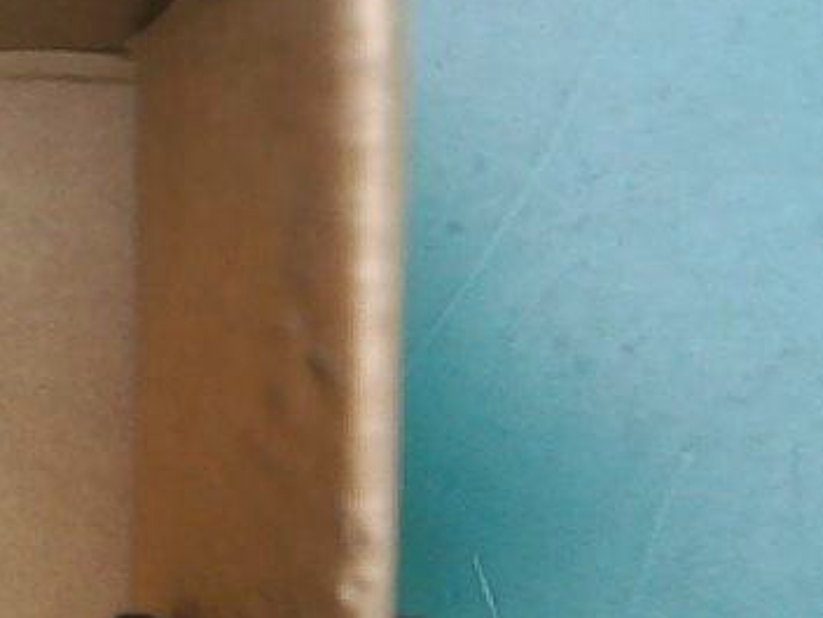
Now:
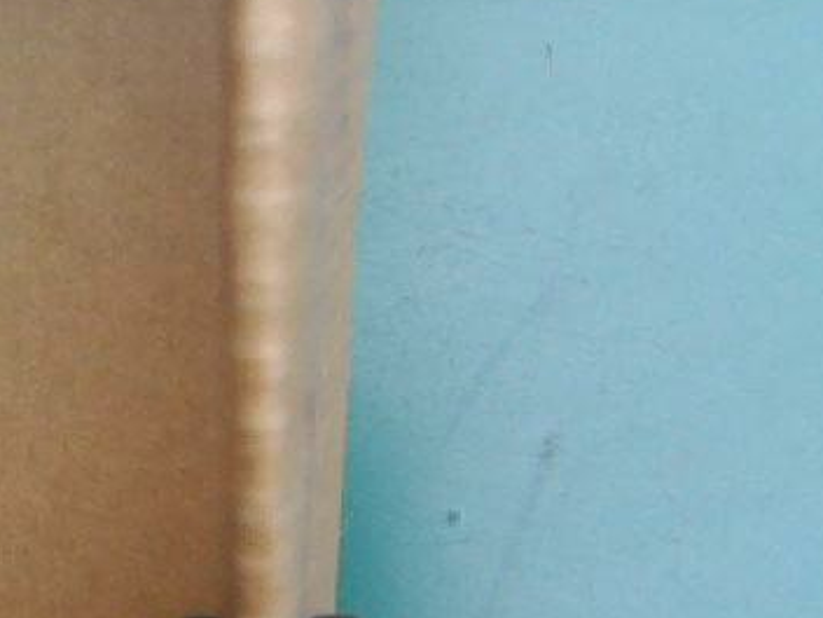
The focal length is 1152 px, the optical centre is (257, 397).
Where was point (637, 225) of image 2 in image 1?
out of view
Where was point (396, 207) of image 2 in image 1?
[734, 114]
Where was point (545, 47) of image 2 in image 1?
out of view
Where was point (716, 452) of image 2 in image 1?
out of view
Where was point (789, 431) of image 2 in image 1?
out of view
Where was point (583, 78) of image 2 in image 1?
out of view
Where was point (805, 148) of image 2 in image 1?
out of view
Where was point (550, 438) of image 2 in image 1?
out of view
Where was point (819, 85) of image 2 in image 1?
out of view
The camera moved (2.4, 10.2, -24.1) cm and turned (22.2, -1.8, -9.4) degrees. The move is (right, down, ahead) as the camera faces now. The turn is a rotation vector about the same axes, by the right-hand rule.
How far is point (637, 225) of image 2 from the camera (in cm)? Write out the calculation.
In image 1: out of view, so can't triangulate
Depth ~ 39.3 cm
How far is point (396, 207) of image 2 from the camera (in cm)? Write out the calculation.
In image 1: (734, 114)
Lens distortion: small
With the camera's turn undone = (734, 114) rotated by (-22.2, 1.8, 9.4) degrees = (778, 650)
Parallax in y = 650 - 207 = 443 px
Pixels from centre = 650 - 397 = 253 px
Depth = (focal length * move down - pixels from centre * move ahead) / parallax = (1152 * 10.2 - 253 * (-24.1)) / 443 = (11750.4 - (-6097.3)) / 443 = 17847.7 / 443 = 40.3 cm
